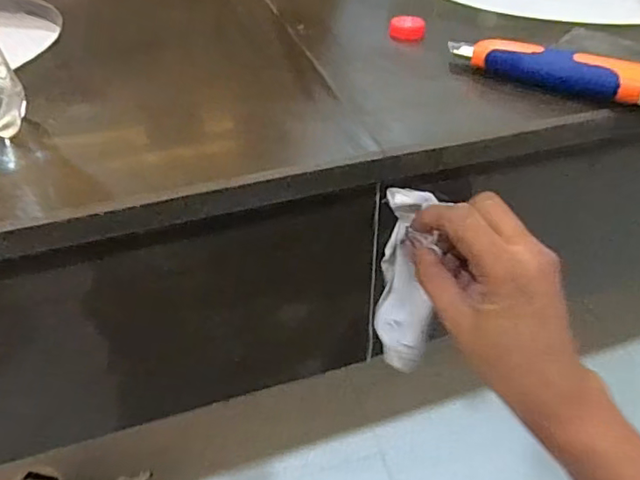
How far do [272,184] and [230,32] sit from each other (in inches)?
8.81

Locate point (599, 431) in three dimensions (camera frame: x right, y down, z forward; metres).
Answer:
(0.163, 0.111, 0.315)

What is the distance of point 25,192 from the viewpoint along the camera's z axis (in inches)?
12.54

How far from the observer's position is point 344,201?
1.138 feet

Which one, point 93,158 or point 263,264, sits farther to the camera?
point 263,264

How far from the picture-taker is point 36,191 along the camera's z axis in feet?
1.04

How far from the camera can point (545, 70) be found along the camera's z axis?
36.8 centimetres

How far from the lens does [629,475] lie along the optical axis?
1.006ft

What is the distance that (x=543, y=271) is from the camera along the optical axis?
314 millimetres

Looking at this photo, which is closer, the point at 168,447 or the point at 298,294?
the point at 298,294

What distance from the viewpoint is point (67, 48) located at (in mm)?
456

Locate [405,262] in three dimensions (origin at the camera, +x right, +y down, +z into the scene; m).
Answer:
(0.060, 0.015, 0.379)

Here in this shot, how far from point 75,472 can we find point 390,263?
84.8 centimetres

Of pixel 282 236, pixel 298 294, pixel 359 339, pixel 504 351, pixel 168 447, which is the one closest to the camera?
pixel 504 351

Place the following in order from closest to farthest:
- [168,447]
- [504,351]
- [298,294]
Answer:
[504,351]
[298,294]
[168,447]

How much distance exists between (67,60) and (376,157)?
272 millimetres

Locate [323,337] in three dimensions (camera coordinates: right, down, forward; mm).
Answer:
(4, 76, 432)

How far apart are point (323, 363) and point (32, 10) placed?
1.454 feet

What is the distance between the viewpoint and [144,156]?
33.1 cm

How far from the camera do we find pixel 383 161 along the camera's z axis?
32.8 cm

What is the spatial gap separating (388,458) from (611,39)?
0.83 meters

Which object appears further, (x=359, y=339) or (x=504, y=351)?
(x=359, y=339)

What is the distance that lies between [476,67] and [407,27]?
9.3 cm
